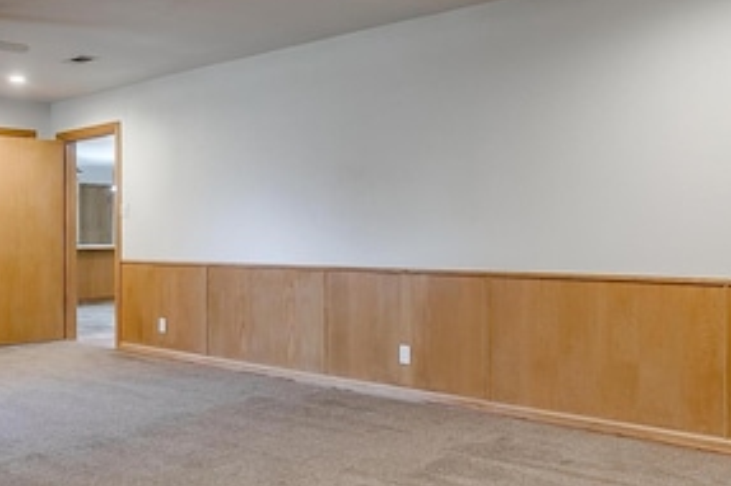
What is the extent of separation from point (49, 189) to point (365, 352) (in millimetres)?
4002

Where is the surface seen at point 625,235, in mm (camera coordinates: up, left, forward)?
(43, -1364, 4557)

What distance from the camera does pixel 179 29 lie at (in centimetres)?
513

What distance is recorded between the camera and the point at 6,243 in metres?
7.07

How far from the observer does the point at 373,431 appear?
4301 millimetres

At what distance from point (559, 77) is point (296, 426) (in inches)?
98.6

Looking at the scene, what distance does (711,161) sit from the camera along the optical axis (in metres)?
4.31

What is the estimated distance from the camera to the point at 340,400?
5037mm

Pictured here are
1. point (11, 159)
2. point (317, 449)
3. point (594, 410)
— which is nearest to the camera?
point (317, 449)

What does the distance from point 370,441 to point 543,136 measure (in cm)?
206

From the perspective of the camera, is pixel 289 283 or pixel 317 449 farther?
pixel 289 283

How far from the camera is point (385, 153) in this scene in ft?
17.7

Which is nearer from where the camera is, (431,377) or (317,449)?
(317,449)

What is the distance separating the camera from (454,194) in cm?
512

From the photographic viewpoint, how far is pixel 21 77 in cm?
637

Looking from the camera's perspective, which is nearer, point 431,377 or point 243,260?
point 431,377

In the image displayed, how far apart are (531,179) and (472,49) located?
35.7 inches

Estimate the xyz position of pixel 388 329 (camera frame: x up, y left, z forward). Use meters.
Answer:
(-0.59, -0.12, 5.40)

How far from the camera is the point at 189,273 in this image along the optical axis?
6590 mm

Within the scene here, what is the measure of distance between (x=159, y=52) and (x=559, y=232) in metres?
3.20

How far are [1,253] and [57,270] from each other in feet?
2.18

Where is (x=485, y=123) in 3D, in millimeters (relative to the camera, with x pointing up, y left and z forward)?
(741, -698, 4989)

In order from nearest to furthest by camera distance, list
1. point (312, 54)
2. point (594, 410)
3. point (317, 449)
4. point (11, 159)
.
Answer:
point (317, 449)
point (594, 410)
point (312, 54)
point (11, 159)
